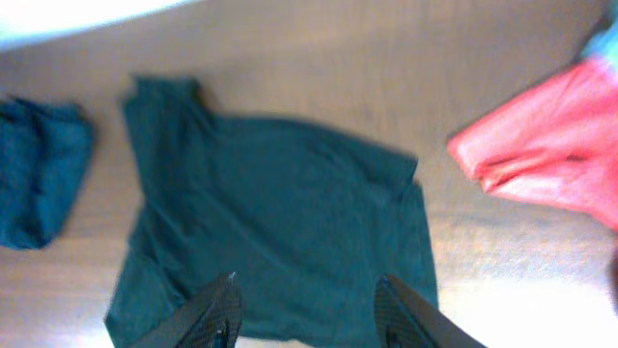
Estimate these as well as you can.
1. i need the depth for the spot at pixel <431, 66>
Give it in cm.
~41.6cm
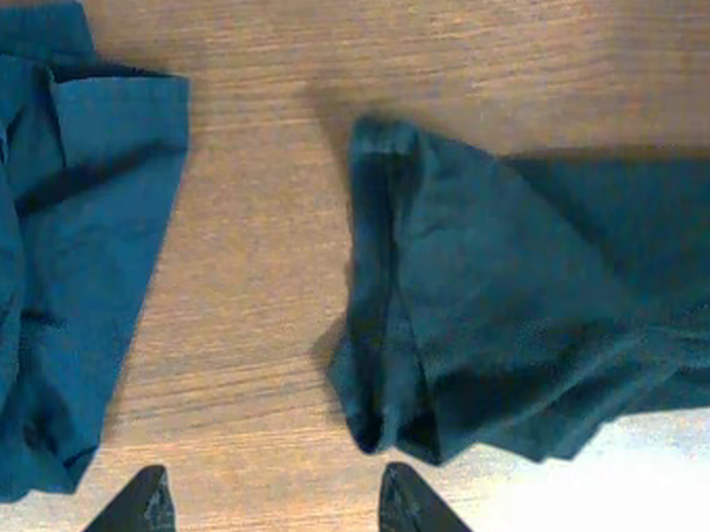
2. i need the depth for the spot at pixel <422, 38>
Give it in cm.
~39.3cm
